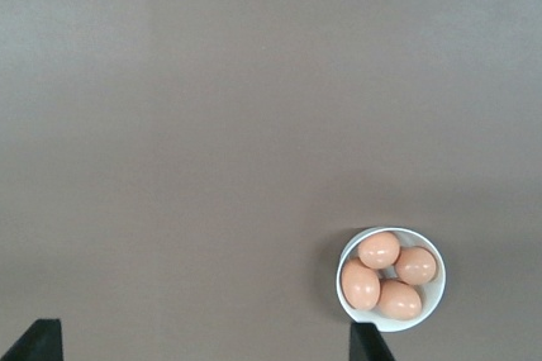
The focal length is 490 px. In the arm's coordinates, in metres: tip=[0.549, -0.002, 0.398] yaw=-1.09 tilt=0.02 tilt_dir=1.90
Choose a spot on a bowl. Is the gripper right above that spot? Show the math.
Bowl: pixel (391, 279)
Going straight down, the gripper lands at: (235, 167)
Error right in the image ≈ 0.174 m
Error up in the image ≈ -0.126 m
Image right, in the arm's axes = (cos(yaw), sin(yaw)) = (cos(-1.09), sin(-1.09)) = (0.462, -0.887)
Image up, in the arm's axes = (-sin(yaw), cos(yaw)) = (0.887, 0.462)
Move = error right × image right + error up × image up = 0.174 × (0.462, -0.887) + (-0.126) × (0.887, 0.462) = (-0.031, -0.213) m
Target = tip + move = (0.549, -0.002) + (-0.031, -0.213) = (0.518, -0.215) m
Distance to move = √((-0.031)² + (-0.213)²) = 0.215 m
Lined up (within 0.02 m)? 0.215 ≥ 0.02, so no
